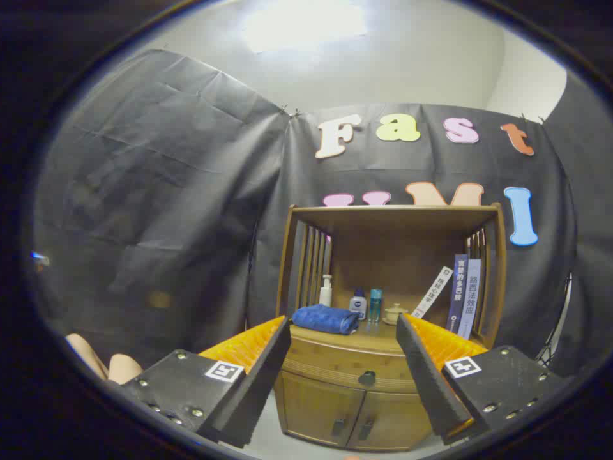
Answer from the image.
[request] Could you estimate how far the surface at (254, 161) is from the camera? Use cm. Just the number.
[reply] 104.4
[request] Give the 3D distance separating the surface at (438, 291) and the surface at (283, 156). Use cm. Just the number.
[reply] 113.3
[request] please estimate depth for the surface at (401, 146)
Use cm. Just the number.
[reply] 93.4
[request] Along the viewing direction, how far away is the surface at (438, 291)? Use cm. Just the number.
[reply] 47.8
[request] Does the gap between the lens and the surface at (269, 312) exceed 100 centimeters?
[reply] no
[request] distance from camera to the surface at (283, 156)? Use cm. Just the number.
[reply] 119.6
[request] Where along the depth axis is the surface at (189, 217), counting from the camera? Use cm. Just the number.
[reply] 71.6
